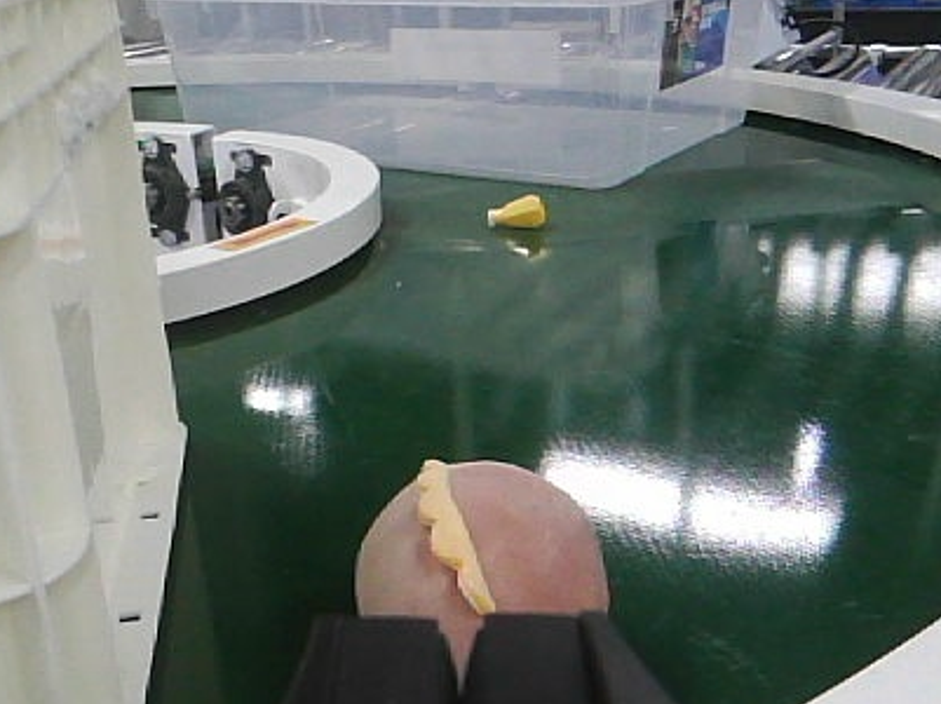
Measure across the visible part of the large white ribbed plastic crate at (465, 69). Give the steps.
Physical size ≈ 59.2 cm
Edge pixels: (174, 69), (716, 69)
Size in pixels = 716 - 174 = 542 px
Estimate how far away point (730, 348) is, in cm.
61.9
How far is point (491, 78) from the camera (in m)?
1.086
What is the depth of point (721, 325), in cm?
65.4
